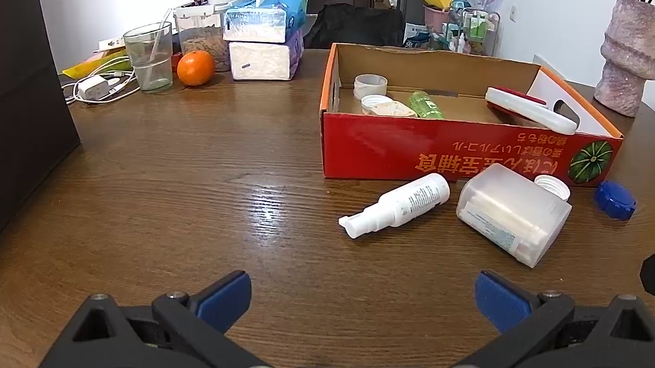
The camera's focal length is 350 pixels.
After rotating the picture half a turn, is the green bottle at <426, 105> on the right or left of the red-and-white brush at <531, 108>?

right

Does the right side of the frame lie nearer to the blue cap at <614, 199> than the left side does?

yes

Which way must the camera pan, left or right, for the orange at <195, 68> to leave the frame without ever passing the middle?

right

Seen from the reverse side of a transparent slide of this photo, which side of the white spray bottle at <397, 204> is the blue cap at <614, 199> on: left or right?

left

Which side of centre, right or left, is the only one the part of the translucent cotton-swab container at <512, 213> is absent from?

left

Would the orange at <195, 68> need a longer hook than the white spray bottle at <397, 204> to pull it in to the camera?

yes

